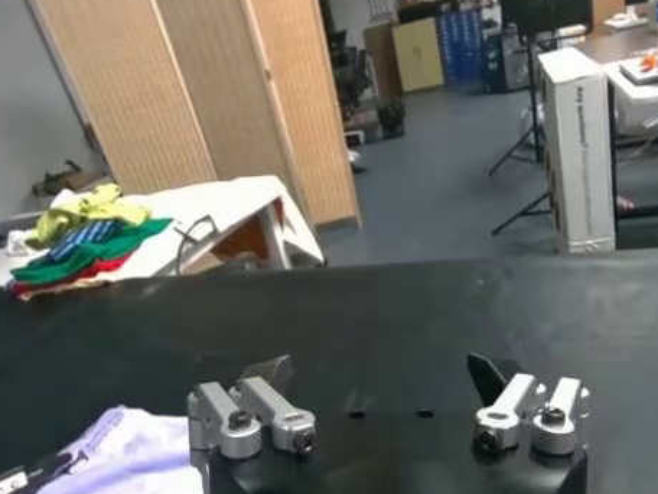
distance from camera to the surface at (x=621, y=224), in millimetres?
about 2160 mm
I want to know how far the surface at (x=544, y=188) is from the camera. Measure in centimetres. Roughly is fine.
about 281 cm
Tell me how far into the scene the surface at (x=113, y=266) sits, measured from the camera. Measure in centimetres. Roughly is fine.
about 94 cm
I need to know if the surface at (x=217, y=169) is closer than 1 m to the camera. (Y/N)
N
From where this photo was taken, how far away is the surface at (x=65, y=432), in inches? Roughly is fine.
about 20 in
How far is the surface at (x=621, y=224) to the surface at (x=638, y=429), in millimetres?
about 2188 mm
